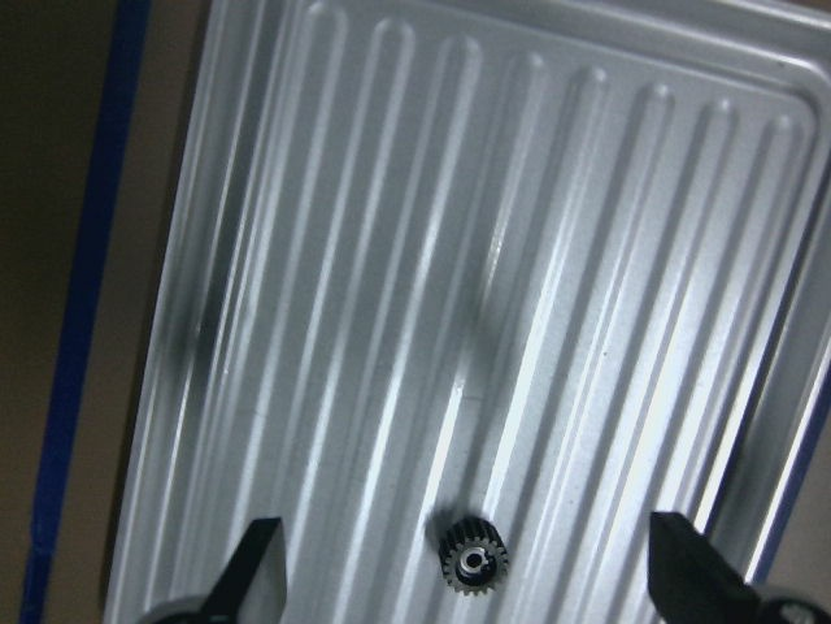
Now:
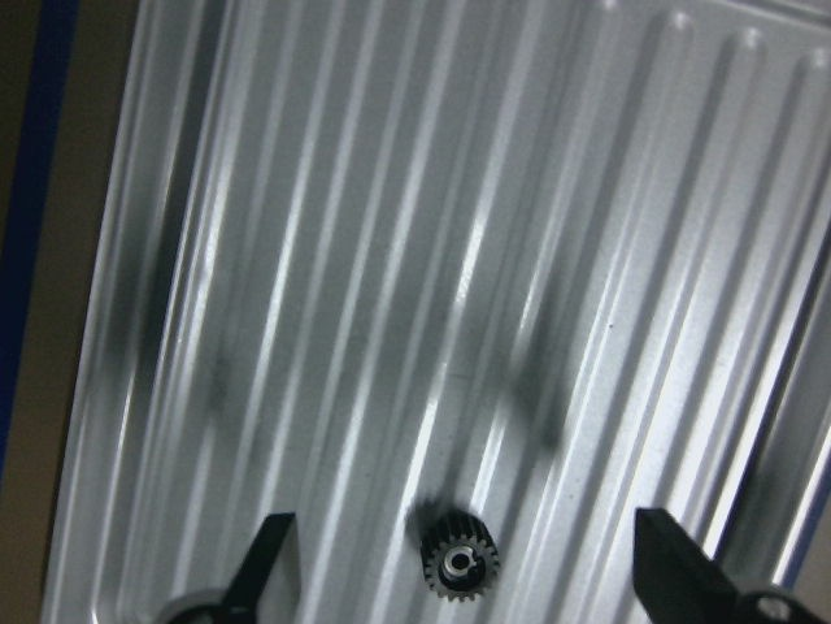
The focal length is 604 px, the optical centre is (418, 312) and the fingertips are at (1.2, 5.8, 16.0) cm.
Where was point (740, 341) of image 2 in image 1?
[718, 365]
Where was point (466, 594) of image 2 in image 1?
[480, 589]
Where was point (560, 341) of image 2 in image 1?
[561, 367]
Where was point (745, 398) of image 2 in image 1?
[723, 414]
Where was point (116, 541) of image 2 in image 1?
[168, 548]
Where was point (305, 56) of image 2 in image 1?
[338, 125]
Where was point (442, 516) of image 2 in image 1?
[457, 521]
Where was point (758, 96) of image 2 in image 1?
[732, 156]
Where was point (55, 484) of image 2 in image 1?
[115, 497]
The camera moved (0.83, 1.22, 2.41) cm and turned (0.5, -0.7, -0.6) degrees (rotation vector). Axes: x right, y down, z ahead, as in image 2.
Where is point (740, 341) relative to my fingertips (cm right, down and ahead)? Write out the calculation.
Match in image 1: (718, 365)
Lens distortion: small
Corrected for the turn = (718, 365) rotated by (-0.5, 0.7, 0.6) degrees = (727, 374)
Parallax in y = 374 − 341 = 33 px
Pixels from centre = 374 − 312 = 62 px
Depth = (focal length × move down − pixels from centre × move ahead) / parallax = (604 × 1.22 − 62 × 2.41) / 33 = (736.88 − 149.42) / 33 = 587.46 / 33 = 17.8 cm
Right of the camera = (x − centre x) × depth / focal length = (740 − 418) × 17.8 / 604 = 9.5 cm
Down from the camera = (y − centre y) × depth / focal length = (341 − 312) × 17.8 / 604 = 0.9 cm
From the fingertips = (right, down, depth) − fingertips = (9.5, 0.9, 17.8) − (1.2, 5.8, 16.0) = (8.3, -4.9, 1.8) cm
Between the fingers? no
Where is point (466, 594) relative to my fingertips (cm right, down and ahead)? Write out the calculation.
Match in image 1: (480, 589)
Lens distortion: small
Corrected for the turn = (480, 589) rotated by (-0.5, 0.7, 0.6) degrees = (485, 596)
Parallax in x = 485 − 466 = 19 px
Pixels from centre = 485 − 418 = 67 px
Depth = (focal length × move right − pixels from centre × move ahead) / parallax = (604 × 0.83 − 67 × 2.41) / 19 = (501.32 − 161.47) / 19 = 339.85 / 19 = 17.9 cm
Right of the camera = (x − centre x) × depth / focal length = (466 − 418) × 17.9 / 604 = 1.4 cm
Down from the camera = (y − centre y) × depth / focal length = (594 − 312) × 17.9 / 604 = 8.4 cm
From the fingertips = (right, down, depth) − fingertips = (1.4, 8.4, 17.9) − (1.2, 5.8, 16.0) = (0.2, 2.6, 1.9) cm
Between the fingers? no
